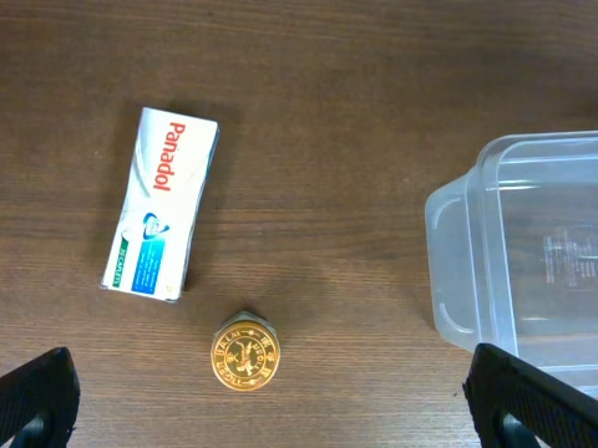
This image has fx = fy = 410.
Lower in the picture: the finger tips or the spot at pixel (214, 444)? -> the spot at pixel (214, 444)
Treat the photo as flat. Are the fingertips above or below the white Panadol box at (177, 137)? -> below
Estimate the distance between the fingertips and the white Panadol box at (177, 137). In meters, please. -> 0.205 m
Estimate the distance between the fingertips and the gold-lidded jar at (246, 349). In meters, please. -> 0.141 m
